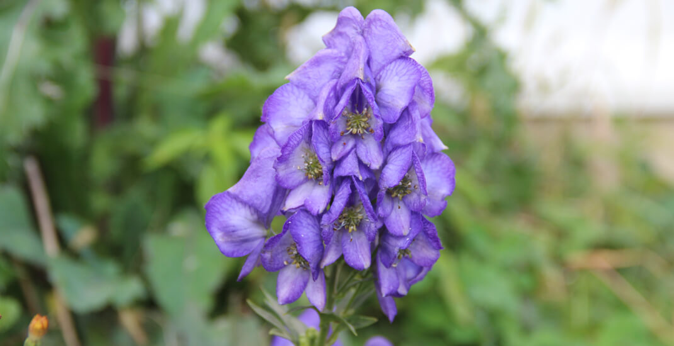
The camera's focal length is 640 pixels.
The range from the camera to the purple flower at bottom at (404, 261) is 21.0 centimetres.
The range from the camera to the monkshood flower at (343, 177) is 19.2 centimetres.
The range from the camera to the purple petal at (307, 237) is 18.6 centimetres.
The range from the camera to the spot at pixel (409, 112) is 19.2 centimetres.
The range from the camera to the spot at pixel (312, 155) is 19.4 centimetres.
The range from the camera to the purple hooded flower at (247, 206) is 20.0 centimetres.
